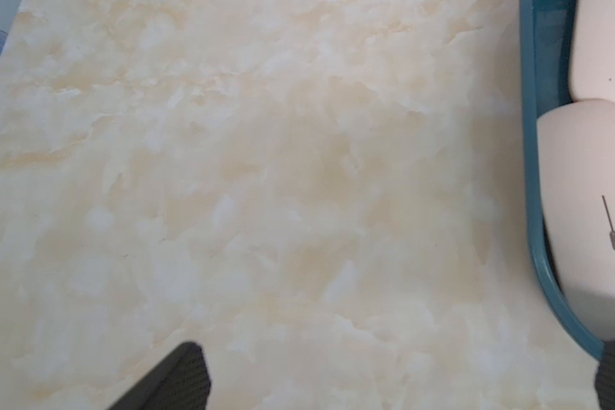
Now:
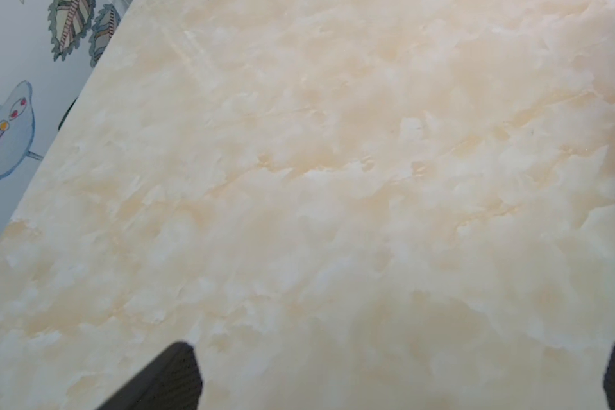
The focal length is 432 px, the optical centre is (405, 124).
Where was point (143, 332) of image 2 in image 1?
[142, 91]
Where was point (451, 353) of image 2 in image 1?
[351, 112]
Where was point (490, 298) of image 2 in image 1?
[381, 82]
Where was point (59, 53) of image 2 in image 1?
out of view
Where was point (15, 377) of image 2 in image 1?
[51, 115]
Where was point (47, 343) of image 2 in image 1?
[70, 96]
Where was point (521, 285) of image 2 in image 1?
[401, 76]
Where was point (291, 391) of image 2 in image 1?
[247, 128]
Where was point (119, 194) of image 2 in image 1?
out of view
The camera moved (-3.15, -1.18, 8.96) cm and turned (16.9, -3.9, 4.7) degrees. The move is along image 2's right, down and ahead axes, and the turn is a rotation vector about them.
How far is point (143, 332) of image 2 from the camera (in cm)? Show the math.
Match in image 1: (142, 91)
Lens distortion: small, but non-square pixels can throw off triangulation
Depth by eye ~ 20.2 cm
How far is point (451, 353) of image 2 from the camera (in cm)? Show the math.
Match in image 1: (351, 112)
Lens distortion: small, but non-square pixels can throw off triangulation
Depth by eye ~ 17.2 cm
